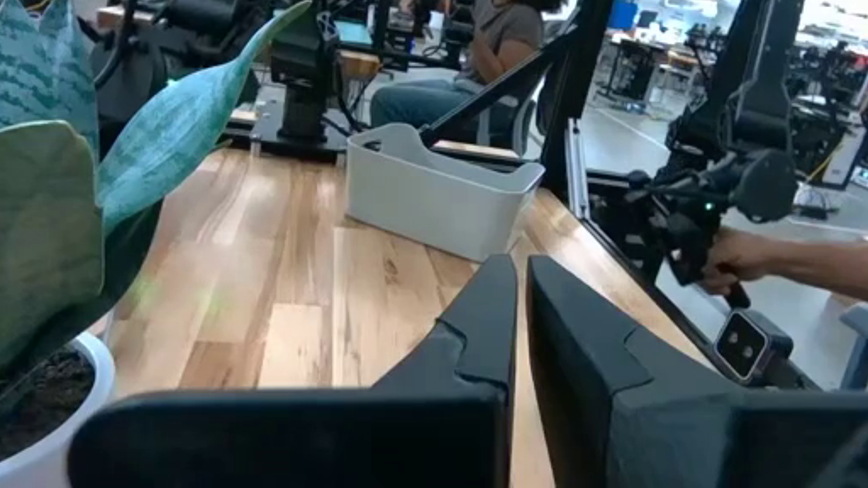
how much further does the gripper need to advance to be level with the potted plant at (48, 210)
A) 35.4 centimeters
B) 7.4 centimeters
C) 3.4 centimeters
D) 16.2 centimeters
B
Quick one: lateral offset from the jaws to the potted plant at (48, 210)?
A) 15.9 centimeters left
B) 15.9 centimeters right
A
